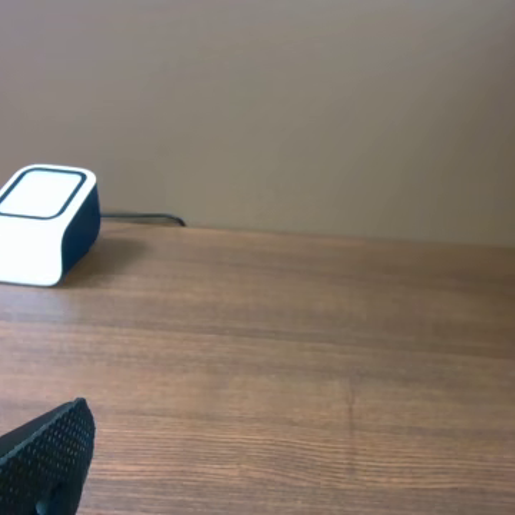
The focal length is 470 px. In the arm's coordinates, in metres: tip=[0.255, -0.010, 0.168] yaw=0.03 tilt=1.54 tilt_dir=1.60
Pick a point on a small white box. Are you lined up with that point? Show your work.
Small white box: pixel (36, 228)
Where the gripper would land if lowered straight down: below the image
Offset right in the image ≈ -0.261 m
Offset up in the image ≈ 0.336 m
Image right, in the arm's axes = (cos(yaw), sin(yaw)) = (cos(0.03), sin(0.03)) = (1.000, 0.030)
Image up, in the arm's axes = (-sin(yaw), cos(yaw)) = (-0.030, 1.000)
Move = offset right × image right + offset up × image up = -0.261 × (1.000, 0.030) + 0.336 × (-0.030, 1.000) = (-0.271, 0.328) m
Target = tip + move = (0.255, -0.010) + (-0.271, 0.328) = (-0.016, 0.318) m
Length of the move = √((-0.271)² + 0.328²) = 0.425 m
Lined up (within 0.02 m)? 0.425 ≥ 0.02, so no
